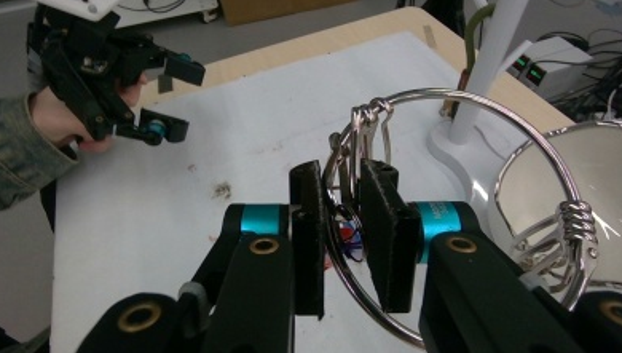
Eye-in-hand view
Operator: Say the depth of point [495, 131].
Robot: That's 393 mm.
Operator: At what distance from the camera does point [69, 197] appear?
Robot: Its depth is about 364 mm.
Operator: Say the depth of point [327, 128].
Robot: It's roughly 409 mm from the lens.
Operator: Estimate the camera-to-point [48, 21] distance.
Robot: About 269 mm from the camera.
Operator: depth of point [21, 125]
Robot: Around 294 mm.
